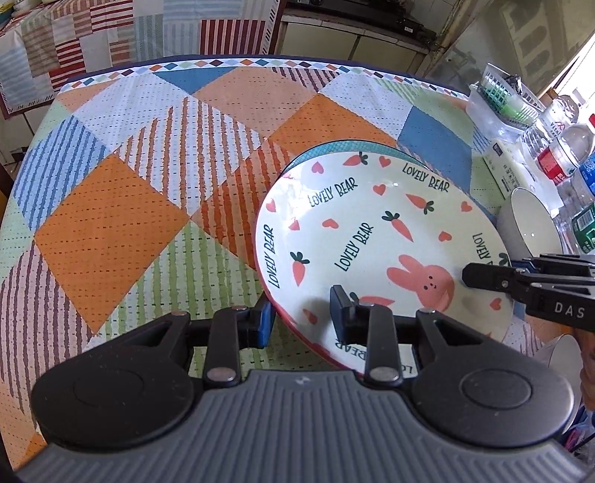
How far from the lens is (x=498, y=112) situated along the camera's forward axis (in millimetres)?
359

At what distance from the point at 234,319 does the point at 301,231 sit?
9.7 cm

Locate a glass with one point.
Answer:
(562, 357)

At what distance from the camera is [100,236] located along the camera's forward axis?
0.188 m

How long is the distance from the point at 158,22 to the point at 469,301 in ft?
3.825

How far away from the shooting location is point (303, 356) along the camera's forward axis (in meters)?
0.186

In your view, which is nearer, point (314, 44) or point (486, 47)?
point (314, 44)

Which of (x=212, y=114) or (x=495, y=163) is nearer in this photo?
(x=212, y=114)

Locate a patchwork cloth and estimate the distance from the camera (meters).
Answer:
[130,186], 0.217 meters

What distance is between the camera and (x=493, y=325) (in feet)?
0.493

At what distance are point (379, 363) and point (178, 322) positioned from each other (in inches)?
2.57

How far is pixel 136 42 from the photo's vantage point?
737 millimetres

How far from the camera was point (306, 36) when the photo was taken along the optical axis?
93.3cm

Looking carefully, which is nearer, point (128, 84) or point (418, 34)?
point (128, 84)

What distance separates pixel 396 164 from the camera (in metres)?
0.214

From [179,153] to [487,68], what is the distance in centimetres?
51.2

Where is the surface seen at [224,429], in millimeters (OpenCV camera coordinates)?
(-15, 39, 42)

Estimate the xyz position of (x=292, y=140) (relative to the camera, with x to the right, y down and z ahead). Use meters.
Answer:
(-0.008, -0.094, 0.284)

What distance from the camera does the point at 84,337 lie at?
14.9cm
